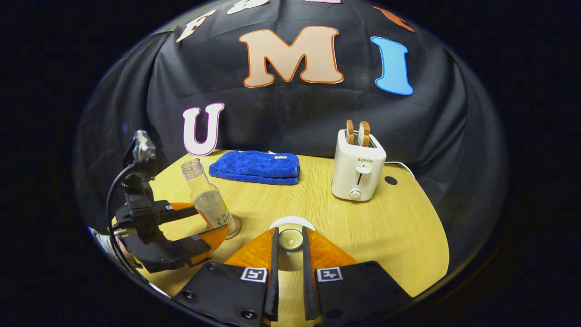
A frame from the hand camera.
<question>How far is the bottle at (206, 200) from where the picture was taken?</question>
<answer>Somewhere near 22.0 centimetres.</answer>
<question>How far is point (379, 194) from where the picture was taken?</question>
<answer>Somewhere near 40.4 centimetres.</answer>
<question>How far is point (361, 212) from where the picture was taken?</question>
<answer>Somewhere near 34.7 centimetres.</answer>
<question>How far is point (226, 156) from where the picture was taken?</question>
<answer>Somewhere near 56.2 centimetres.</answer>
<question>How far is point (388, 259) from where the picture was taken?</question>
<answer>Somewhere near 20.2 centimetres.</answer>
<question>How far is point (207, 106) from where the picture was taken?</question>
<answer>Somewhere near 57.9 centimetres.</answer>
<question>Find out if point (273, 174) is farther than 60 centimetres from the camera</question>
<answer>no</answer>
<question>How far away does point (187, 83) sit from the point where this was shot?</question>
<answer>Roughly 44.6 centimetres.</answer>
